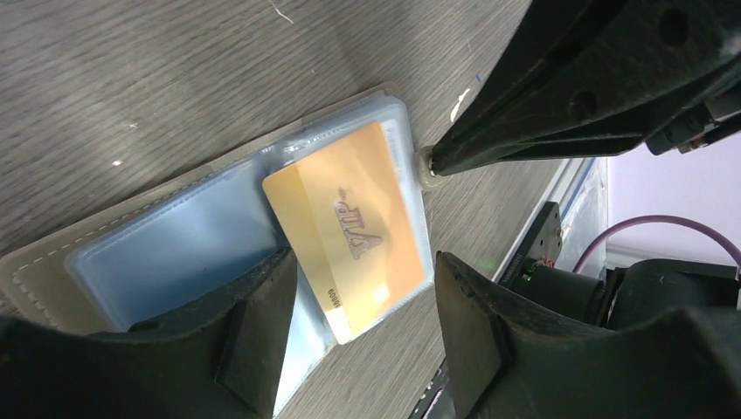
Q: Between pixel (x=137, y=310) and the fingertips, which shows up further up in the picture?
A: The fingertips are further up in the picture.
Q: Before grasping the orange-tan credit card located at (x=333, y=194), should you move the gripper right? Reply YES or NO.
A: NO.
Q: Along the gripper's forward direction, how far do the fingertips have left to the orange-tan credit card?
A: 1.7 centimeters or so.
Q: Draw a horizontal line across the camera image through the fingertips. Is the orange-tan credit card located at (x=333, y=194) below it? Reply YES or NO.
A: NO.
